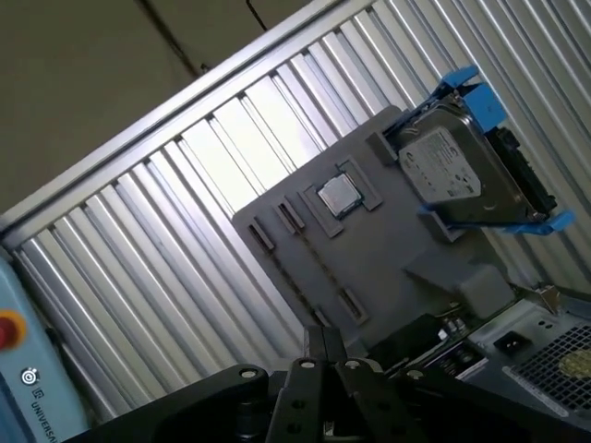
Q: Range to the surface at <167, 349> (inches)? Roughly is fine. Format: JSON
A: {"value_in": 15}
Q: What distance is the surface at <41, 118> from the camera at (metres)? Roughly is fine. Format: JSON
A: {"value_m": 1.08}
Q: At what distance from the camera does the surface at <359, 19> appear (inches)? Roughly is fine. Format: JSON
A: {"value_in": 15}
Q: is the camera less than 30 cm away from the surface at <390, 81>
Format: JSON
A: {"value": false}
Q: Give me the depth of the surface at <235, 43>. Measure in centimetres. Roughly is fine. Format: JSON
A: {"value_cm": 105}
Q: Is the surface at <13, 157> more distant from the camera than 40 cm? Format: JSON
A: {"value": true}
